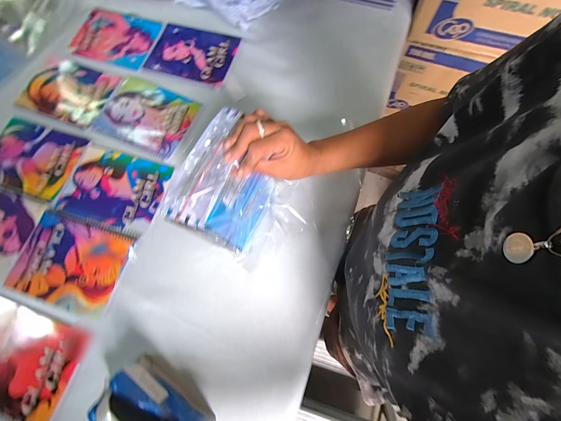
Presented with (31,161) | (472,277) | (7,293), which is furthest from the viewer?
(31,161)

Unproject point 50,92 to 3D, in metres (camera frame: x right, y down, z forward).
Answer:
(-0.520, -0.266, 0.579)

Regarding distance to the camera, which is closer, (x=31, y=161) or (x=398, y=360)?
(x=398, y=360)

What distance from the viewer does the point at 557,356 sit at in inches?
4.83

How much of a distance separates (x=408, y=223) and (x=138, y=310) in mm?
448

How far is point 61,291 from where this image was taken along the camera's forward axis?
453mm

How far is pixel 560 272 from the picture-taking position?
0.420 ft

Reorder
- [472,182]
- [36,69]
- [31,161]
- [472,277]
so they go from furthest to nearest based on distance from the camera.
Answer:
1. [36,69]
2. [31,161]
3. [472,182]
4. [472,277]

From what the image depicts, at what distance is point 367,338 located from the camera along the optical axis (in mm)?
250

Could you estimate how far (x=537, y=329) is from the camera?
0.128 meters

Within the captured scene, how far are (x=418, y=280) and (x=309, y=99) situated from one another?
476 mm

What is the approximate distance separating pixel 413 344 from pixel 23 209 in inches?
26.82

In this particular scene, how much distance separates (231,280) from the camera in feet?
1.513

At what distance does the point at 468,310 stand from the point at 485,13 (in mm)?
672

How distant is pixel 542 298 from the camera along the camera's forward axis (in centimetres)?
13.0

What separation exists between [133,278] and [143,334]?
0.098m

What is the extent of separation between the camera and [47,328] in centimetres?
43.8

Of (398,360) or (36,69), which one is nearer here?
(398,360)

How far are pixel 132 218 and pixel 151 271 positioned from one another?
112 mm

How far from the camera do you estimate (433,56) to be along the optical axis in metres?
0.680

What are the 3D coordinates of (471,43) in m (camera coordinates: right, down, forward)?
(0.448, -0.392, 0.600)

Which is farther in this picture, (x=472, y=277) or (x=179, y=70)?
(x=179, y=70)

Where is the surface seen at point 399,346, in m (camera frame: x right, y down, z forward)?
(0.097, 0.112, 0.211)
